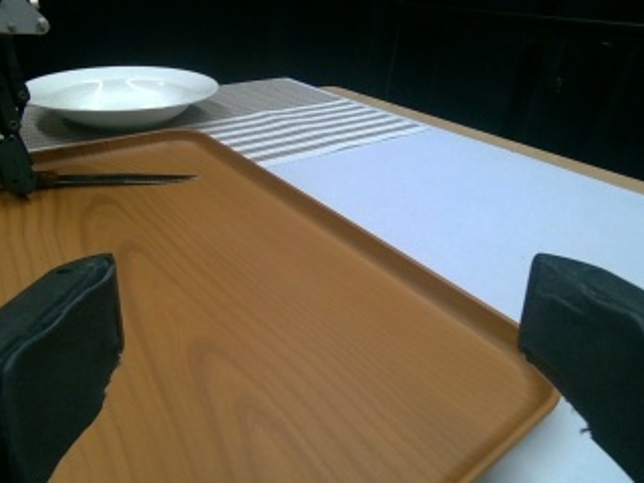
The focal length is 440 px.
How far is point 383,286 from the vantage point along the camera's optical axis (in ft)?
0.806

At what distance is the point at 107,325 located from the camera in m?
0.079

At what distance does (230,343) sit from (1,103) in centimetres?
23.4

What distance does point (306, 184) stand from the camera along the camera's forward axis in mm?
365

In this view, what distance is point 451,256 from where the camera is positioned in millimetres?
286

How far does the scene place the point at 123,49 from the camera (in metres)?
0.727

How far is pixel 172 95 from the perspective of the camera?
51.9 cm

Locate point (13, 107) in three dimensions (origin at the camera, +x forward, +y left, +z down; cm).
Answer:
(27.9, 21.1, -9.2)

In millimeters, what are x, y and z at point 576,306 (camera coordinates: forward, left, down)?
(80, -44, 11)

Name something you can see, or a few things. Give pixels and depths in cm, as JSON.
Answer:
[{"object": "tray", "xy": [260, 302], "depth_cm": 22.4}]

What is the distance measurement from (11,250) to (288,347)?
179 millimetres

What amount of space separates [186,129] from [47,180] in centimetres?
14.3

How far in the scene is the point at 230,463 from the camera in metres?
0.149

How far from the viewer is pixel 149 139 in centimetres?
39.8

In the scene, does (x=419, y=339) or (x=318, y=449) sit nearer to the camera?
(x=318, y=449)

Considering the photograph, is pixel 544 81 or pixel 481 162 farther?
pixel 544 81

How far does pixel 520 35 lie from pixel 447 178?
861 mm
